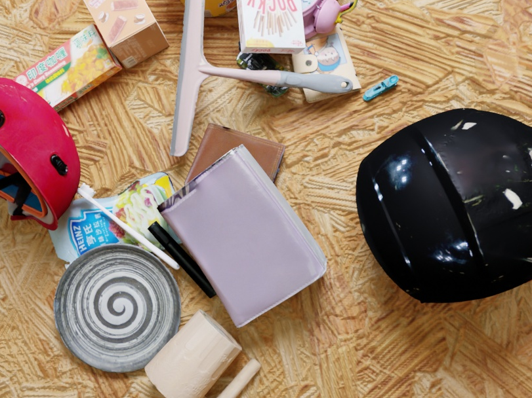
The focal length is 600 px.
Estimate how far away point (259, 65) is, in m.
0.859
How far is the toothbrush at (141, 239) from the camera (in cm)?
82.9
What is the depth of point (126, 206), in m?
0.838
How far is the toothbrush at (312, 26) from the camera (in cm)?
89.8
